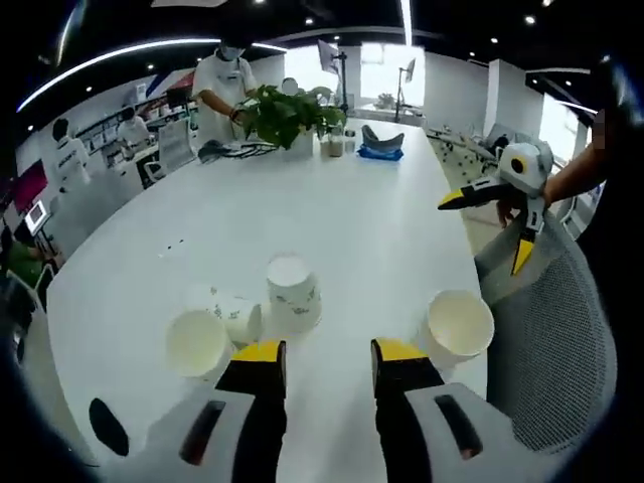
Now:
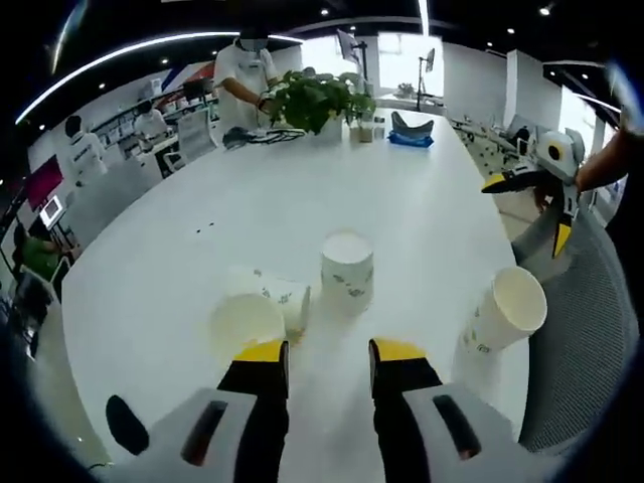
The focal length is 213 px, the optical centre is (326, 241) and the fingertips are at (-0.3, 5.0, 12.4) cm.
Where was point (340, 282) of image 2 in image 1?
[283, 301]
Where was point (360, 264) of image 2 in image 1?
[299, 285]
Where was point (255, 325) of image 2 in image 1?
[205, 341]
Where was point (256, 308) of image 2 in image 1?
[206, 323]
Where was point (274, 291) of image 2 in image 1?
[225, 308]
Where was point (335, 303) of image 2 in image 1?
[281, 320]
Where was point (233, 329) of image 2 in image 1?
[187, 344]
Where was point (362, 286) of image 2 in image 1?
[305, 305]
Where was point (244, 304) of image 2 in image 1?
[197, 319]
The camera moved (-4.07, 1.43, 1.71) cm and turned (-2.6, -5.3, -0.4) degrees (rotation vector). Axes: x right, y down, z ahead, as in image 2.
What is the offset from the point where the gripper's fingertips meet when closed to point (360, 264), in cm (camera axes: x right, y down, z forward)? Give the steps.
In image 1: (299, 285)
Lens distortion: small
With the camera's turn undone = (299, 285) rotated by (2.6, 5.3, 0.4) degrees = (319, 275)
Disparity in x = 319 - 360 = -41 px
Pixels from centre = 319 - 326 = -7 px
Depth = (focal length · move right - pixels from centre · move ahead) / disparity = (213 · (-4.07) - (-7) · 1.71) / (-41) = (-866.91 - (-11.97)) / (-41) = -854.94 / (-41) = 20.9 cm
Right of the camera = (x - centre x) · depth / focal length = (360 - 326) · 20.9 / 213 = 3.3 cm
Down from the camera = (y - centre y) · depth / focal length = (264 - 241) · 20.9 / 213 = 2.3 cm
From the fingertips = (right, down, depth) - fingertips = (3.3, 2.3, 20.9) - (-0.3, 5.0, 12.4) = (3.6, -2.7, 8.5) cm
Is that point where the fingertips would close? no
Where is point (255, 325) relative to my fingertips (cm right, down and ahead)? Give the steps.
In image 1: (205, 341)
Lens distortion: too large to triangulate
Depth by eye ≈ 16.0 cm
Right of the camera ≈ -5.9 cm
Down from the camera ≈ 7.0 cm
From the fingertips = (right, down, depth) - fingertips = (-5.9, 7.0, 16.0) - (-0.3, 5.0, 12.4) = (-5.6, 2.0, 3.6) cm
Is that point where the fingertips would close? no
